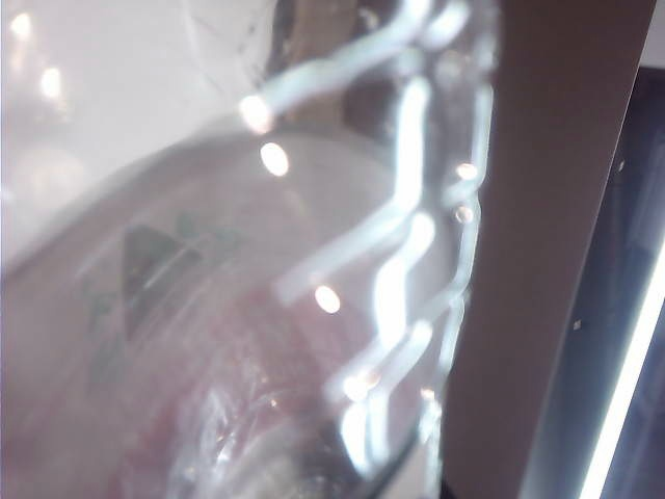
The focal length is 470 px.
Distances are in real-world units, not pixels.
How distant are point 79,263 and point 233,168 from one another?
0.492ft

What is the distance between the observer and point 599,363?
6.856 feet

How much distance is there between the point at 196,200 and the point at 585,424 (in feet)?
7.28

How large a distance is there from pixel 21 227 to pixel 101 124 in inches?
3.38

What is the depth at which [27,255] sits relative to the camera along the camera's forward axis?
1.013 ft

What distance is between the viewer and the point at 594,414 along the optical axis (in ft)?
6.78

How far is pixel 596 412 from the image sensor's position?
6.773ft

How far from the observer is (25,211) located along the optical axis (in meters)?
0.31

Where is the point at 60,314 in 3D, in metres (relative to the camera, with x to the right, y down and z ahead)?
(-0.180, 0.043, 0.307)

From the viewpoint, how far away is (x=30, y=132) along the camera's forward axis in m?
0.30

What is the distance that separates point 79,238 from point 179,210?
0.247ft

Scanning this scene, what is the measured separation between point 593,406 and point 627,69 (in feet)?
6.58

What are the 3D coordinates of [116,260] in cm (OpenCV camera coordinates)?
(-15.9, 0.9, 34.0)

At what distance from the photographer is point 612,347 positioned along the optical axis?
207.8cm

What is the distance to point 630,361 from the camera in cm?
202.5

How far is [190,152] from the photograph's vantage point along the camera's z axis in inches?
15.57

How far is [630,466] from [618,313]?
62.7 cm

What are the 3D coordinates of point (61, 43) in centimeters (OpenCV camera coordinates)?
(-17.1, -12.7, 29.3)
